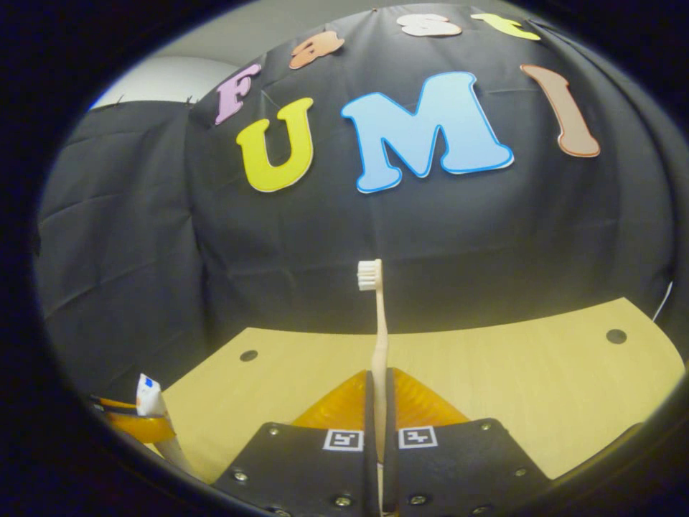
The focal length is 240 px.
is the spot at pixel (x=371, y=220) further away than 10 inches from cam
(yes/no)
Yes.
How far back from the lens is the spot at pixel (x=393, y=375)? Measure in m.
0.119 metres.
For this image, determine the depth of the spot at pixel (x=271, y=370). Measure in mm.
432 millimetres.
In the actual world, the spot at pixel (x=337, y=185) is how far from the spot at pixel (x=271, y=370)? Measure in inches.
19.9 inches.
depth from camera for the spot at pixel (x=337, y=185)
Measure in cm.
53.1 centimetres.
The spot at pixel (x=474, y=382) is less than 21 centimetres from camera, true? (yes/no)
No.
